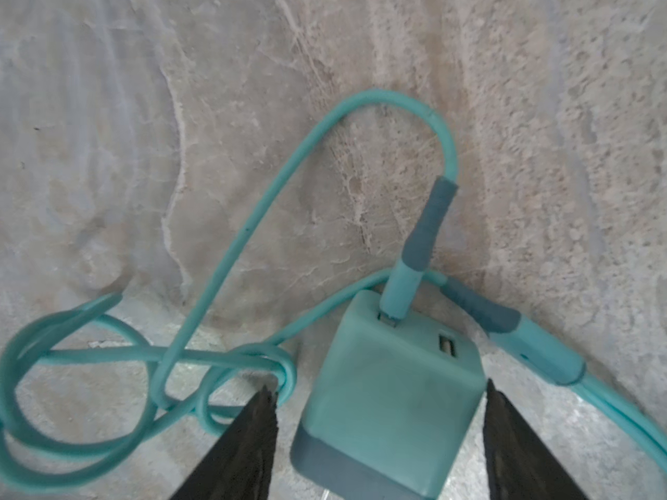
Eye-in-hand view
horizontal and vertical TCP correction for the teal charger at (x=401, y=384) (centimetres; positive means left and down) = -0.7, -1.3
